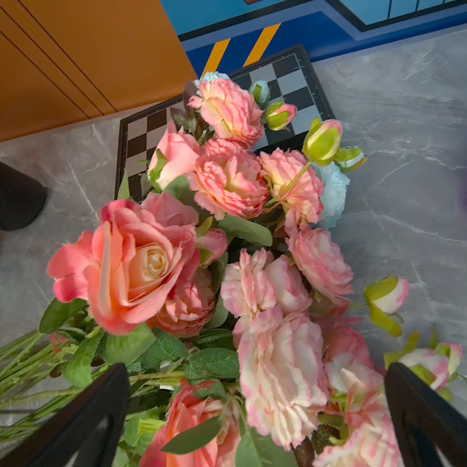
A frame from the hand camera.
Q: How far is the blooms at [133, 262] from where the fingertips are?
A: 0.097 metres
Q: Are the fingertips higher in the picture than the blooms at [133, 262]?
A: no
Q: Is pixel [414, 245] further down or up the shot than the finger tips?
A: up
